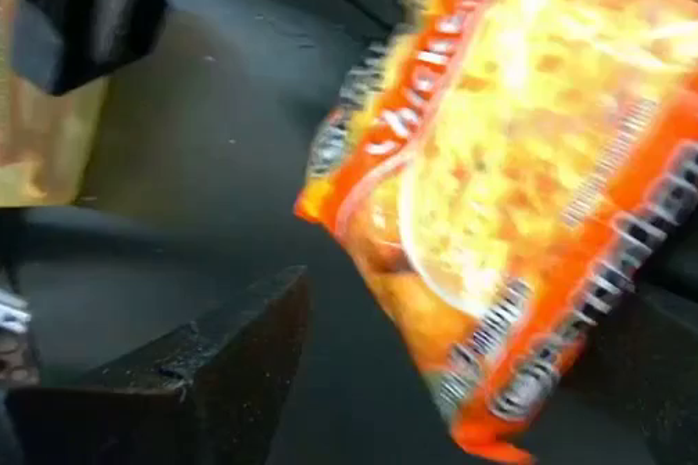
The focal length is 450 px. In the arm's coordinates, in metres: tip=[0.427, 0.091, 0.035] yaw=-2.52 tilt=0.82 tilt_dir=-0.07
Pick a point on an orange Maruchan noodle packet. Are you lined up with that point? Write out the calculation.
Orange Maruchan noodle packet: pixel (586, 83)
Spot straight below the gripper: (457, 291)
Gap right in the picture ≈ 0.036 m
Gap up in the picture ≈ 0.040 m
Picture right, in the arm's axes = (cos(yaw), sin(yaw)) = (cos(-2.52), sin(-2.52)) = (-0.813, -0.582)
Picture up, in the arm's axes = (-sin(yaw), cos(yaw)) = (0.582, -0.813)
Move = gap right × picture right + gap up × picture up = 0.036 × (-0.813, -0.582) + 0.040 × (0.582, -0.813) = (-0.006, -0.053) m
Target = tip + move = (0.427, 0.091) + (-0.006, -0.053) = (0.421, 0.038) m
Distance to move = √((-0.006)² + (-0.053)²) = 0.053 m
Lined up (within 0.02 m)? 0.053 ≥ 0.02, so no
